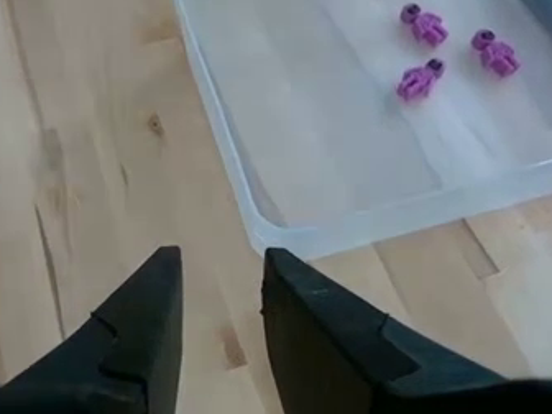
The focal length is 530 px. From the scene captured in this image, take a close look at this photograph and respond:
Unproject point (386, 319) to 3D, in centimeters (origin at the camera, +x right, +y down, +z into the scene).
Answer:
(1.5, 1.6, 8.1)

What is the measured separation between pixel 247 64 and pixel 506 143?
0.543ft

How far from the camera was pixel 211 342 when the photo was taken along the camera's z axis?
275 mm

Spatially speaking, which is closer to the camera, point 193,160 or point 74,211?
point 74,211

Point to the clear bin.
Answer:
[319, 230]

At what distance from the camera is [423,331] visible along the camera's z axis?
0.292m

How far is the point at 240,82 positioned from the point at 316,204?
0.319 feet

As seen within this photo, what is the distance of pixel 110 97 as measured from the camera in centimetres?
33.4

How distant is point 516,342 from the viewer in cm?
29.5

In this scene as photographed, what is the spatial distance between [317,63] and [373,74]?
0.120 feet

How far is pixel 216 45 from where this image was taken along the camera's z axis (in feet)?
1.184

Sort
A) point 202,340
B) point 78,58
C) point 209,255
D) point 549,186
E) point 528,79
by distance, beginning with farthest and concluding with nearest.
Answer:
point 528,79
point 78,58
point 549,186
point 209,255
point 202,340

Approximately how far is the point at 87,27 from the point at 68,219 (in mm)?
150

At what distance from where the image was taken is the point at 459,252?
313 millimetres

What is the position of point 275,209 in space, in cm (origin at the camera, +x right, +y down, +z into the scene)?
(-0.2, 0.1, 31.1)

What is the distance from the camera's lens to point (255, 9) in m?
0.379

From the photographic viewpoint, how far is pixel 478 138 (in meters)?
0.347

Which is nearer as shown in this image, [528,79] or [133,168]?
[133,168]
